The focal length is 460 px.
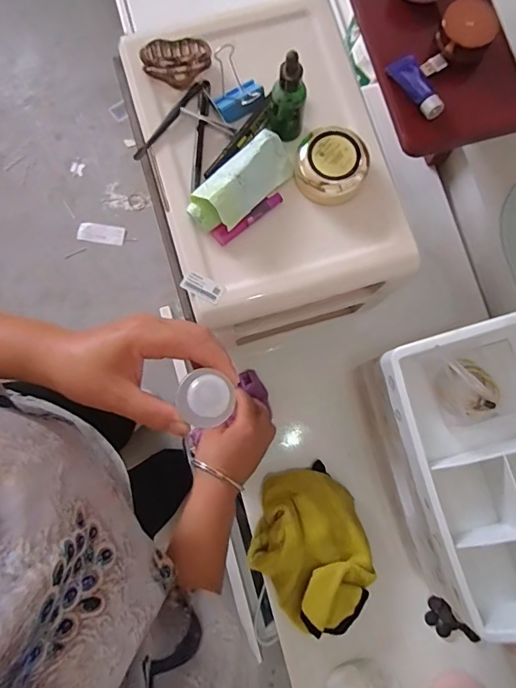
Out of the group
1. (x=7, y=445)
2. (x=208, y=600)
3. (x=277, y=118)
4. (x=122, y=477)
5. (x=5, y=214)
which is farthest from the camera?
(x=5, y=214)

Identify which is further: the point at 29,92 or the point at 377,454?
the point at 29,92

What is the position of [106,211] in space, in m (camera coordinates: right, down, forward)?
(-0.481, -0.421, 1.477)

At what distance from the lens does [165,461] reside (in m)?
1.164

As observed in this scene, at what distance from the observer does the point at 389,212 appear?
0.453 m

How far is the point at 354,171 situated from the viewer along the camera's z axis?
1.428 ft

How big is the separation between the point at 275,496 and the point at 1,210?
1381mm

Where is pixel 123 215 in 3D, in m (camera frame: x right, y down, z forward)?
(-0.426, -0.408, 1.476)

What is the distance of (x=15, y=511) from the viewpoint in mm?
266

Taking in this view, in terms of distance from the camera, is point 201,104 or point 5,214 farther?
point 5,214

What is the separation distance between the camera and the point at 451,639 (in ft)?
1.888

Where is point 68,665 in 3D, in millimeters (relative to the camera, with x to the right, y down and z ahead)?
(-101, 171, 247)

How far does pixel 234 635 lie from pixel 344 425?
31.8 cm

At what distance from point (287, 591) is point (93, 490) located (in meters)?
0.320

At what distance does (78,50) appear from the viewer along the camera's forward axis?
157.2 cm

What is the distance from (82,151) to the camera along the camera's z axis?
148.8 cm

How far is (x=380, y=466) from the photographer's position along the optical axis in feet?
1.964

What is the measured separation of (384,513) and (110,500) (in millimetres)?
373

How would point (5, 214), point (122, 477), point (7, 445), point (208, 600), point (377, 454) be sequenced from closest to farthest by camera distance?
point (7, 445) → point (208, 600) → point (122, 477) → point (377, 454) → point (5, 214)

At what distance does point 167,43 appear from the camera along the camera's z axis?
0.469 meters

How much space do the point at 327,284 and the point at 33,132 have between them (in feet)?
4.695

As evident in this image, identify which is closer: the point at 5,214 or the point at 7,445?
the point at 7,445

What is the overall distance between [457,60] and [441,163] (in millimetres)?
253
